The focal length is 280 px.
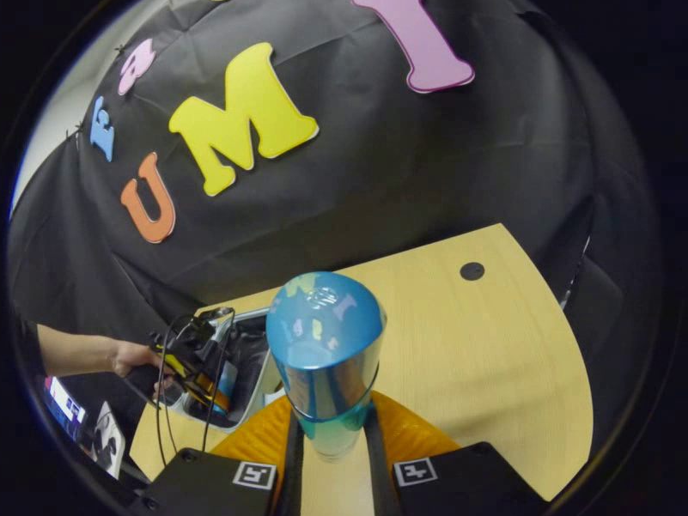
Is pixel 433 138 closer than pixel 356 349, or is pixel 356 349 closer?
pixel 356 349

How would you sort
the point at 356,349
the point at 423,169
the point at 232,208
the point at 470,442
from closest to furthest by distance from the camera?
the point at 356,349
the point at 470,442
the point at 423,169
the point at 232,208

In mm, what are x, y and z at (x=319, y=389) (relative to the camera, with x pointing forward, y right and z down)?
(68, -6, 41)

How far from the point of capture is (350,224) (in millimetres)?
600

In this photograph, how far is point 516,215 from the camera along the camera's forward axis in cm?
52.4

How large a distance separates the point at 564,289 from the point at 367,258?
62.7cm

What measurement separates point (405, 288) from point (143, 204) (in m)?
0.76

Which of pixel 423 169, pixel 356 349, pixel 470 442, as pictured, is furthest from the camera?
pixel 423 169

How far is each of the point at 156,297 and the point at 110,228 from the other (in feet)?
1.07

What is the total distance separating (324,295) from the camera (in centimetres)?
7.4

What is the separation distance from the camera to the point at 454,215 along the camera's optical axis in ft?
1.81

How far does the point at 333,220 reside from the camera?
60.0cm

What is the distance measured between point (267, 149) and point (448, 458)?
60.3cm

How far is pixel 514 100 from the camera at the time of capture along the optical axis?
374 mm

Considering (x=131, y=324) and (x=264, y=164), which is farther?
(x=131, y=324)

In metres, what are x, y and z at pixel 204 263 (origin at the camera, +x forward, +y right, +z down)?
(0.681, -0.381, 0.013)

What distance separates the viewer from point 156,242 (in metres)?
0.70

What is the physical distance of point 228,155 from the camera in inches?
21.26

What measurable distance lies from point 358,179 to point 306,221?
16.5cm

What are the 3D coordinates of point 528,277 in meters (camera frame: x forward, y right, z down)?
(0.411, 0.334, 0.036)

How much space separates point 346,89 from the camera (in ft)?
1.37

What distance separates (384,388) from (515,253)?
0.39m
